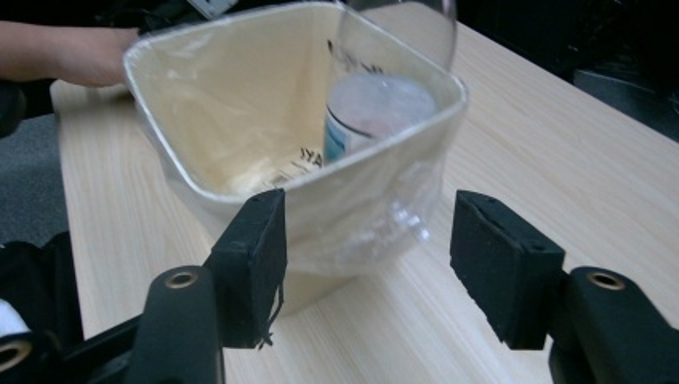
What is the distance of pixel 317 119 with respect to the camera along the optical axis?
330 mm

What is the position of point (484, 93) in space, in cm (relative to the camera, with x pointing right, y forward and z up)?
(18.8, 44.8, 12.7)

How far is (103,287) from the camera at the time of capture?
25.7 centimetres

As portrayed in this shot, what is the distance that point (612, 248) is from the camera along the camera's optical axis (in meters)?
0.301

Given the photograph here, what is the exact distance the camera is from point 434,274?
0.277 m

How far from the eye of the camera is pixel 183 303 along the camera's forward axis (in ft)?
0.200

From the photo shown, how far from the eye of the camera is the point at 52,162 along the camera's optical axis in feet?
3.866

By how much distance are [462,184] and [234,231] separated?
0.302 meters

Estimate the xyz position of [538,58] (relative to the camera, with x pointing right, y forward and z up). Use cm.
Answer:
(94.3, 163.1, 62.9)

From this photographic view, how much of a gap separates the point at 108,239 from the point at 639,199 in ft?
1.609

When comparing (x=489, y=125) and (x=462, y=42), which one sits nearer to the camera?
(x=489, y=125)

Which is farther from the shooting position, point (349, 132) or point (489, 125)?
point (489, 125)

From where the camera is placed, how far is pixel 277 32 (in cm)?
26.1

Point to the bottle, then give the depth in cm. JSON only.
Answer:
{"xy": [377, 104], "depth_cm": 17.7}

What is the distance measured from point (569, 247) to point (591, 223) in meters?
0.043

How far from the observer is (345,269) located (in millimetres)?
190

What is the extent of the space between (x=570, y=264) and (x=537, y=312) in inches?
10.48
